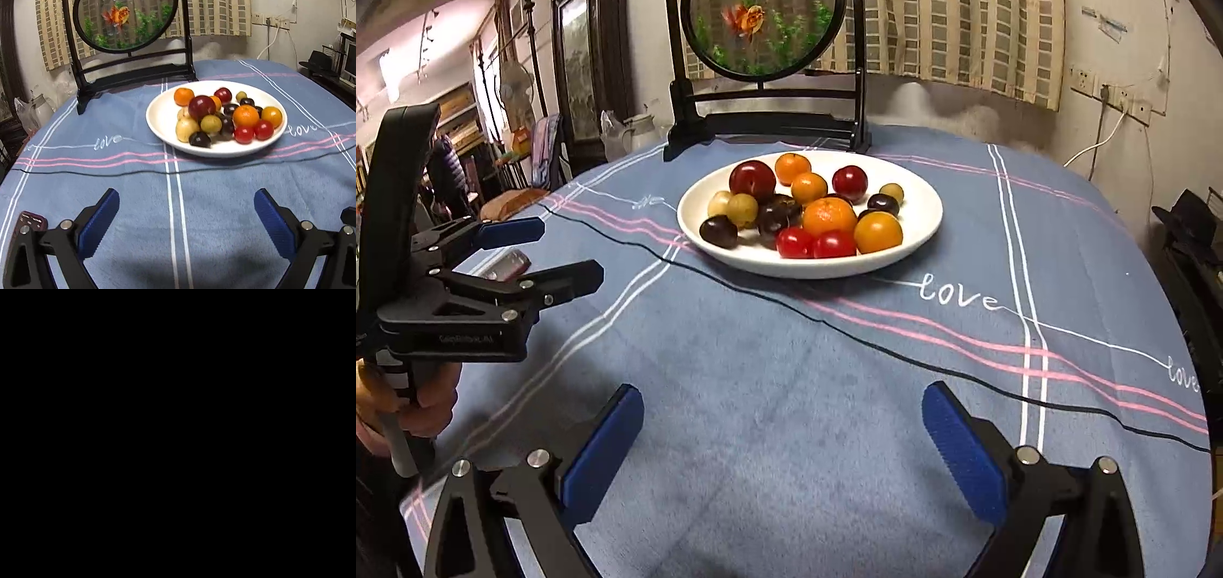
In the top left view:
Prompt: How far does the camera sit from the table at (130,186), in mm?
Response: Maybe 213mm.

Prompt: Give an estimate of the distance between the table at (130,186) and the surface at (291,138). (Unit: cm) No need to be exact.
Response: Looks like 27cm.

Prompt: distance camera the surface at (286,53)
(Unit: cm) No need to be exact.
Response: The camera is 97cm from the surface at (286,53).

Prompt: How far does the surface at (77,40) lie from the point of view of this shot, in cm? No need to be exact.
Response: The camera is 82cm from the surface at (77,40).

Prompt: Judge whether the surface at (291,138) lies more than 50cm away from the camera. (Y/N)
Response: N.

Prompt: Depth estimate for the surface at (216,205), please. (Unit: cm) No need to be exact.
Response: I'd say 18cm.

